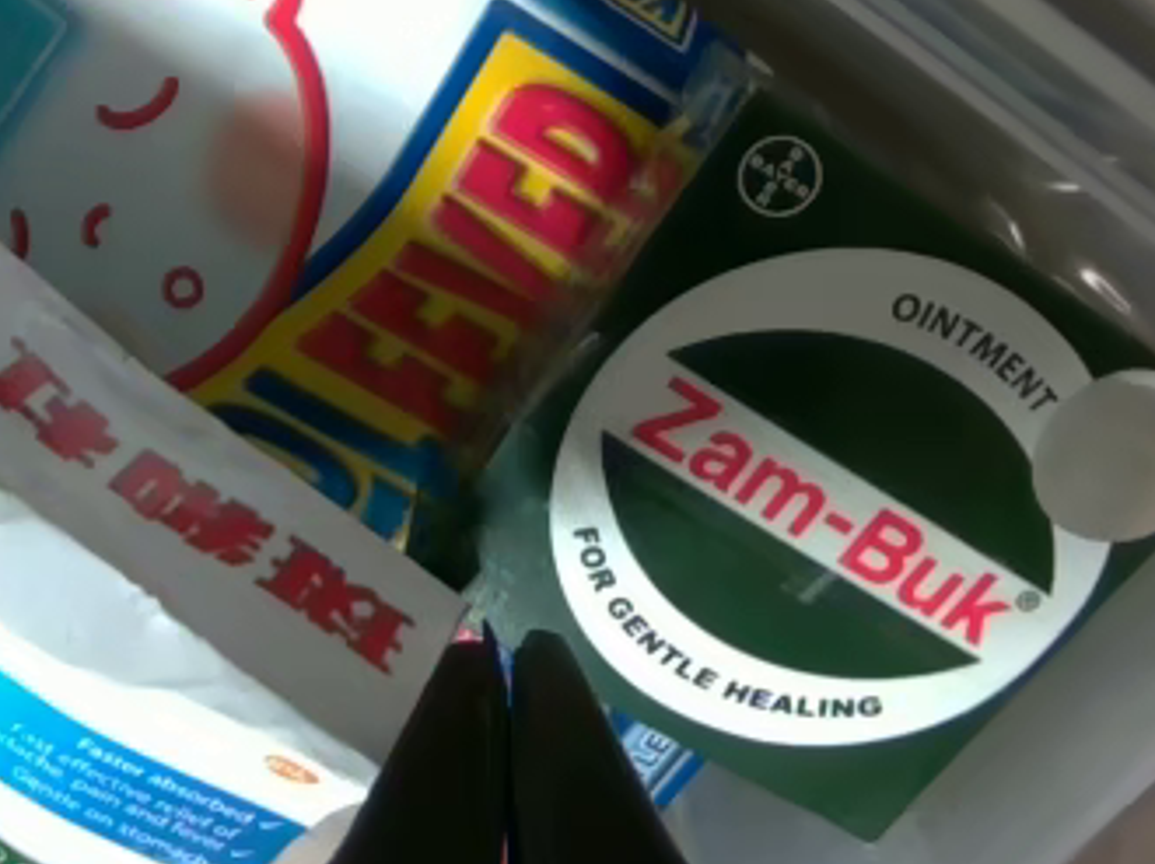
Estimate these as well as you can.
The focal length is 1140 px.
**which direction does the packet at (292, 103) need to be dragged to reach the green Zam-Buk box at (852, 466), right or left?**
right

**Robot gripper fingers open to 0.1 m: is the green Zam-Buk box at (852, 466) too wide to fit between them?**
nope

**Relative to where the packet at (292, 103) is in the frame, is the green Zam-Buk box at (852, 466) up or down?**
down

